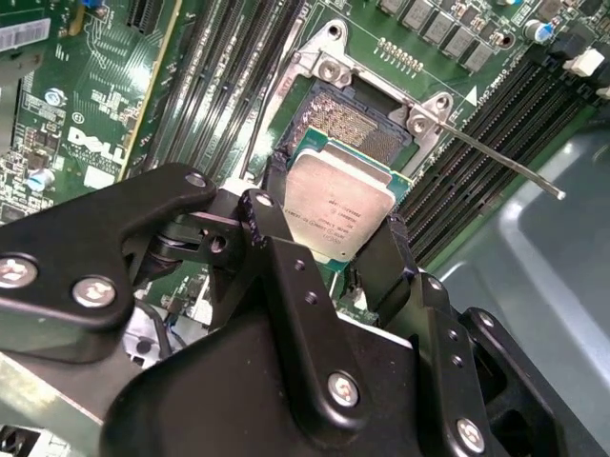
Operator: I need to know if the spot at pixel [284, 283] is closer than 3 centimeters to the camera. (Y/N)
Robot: N
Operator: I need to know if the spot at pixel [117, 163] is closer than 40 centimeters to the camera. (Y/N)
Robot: Y
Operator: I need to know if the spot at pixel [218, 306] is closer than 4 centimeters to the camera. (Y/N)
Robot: N
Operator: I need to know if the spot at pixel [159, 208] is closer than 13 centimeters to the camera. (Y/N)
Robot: Y
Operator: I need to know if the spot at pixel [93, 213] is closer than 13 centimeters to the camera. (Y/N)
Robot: Y
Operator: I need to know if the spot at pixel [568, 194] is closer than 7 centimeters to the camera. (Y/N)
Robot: N
